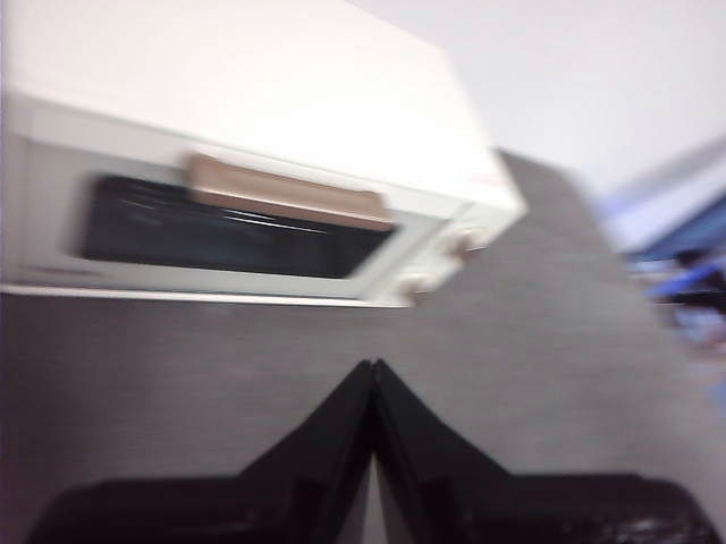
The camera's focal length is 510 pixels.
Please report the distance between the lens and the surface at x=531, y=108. 85.3 cm
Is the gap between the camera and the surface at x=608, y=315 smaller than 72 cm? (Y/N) N
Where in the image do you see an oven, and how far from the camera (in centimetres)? x=262, y=170, 29.2 cm
